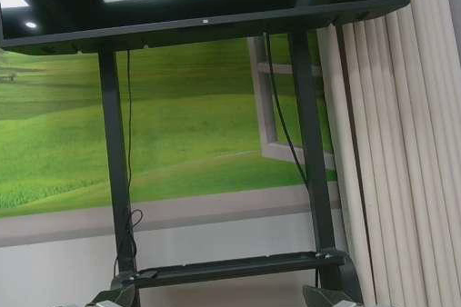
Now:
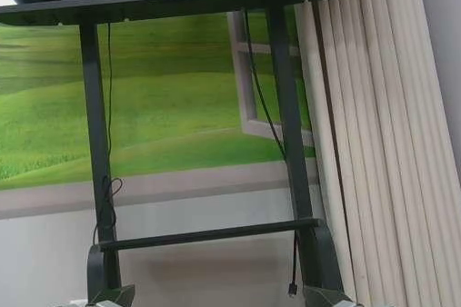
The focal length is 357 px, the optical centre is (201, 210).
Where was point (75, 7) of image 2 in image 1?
[94, 37]
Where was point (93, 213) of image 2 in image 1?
[113, 241]
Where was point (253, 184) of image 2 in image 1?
[273, 209]
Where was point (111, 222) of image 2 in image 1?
[131, 253]
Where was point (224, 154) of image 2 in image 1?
[243, 179]
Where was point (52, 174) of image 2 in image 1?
[71, 200]
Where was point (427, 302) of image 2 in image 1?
out of view
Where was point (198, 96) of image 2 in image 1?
[217, 119]
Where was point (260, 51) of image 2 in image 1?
[281, 71]
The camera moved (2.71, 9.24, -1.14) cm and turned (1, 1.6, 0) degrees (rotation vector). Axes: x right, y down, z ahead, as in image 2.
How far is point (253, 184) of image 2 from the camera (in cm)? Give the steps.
Match in image 1: (273, 209)
Lens distortion: small
Without the rotation = (273, 209) rotated by (-1, -1.6, 0) degrees = (263, 215)
Disparity in y = 215 − 184 = 31 px
Pixels from centre = 215 − 210 = 5 px
Depth = (focal length × move down − pixels from centre × move ahead) / disparity = (357 × 9.24 − 5 × (-1.14)) / 31 = (3298.68 − (-5.7)) / 31 = 3304.38 / 31 = 106.6 cm
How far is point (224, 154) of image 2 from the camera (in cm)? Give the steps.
Match in image 1: (243, 179)
Lens distortion: small
Without the rotation = (243, 179) rotated by (-1, -1.6, 0) degrees = (233, 185)
Disparity in y = 185 − 154 = 31 px
Pixels from centre = 185 − 210 = -25 px
Depth = (focal length × move down − pixels from centre × move ahead) / disparity = (357 × 9.24 − (-25) × (-1.14)) / 31 = (3298.68 − 28.5) / 31 = 3270.18 / 31 = 105.5 cm
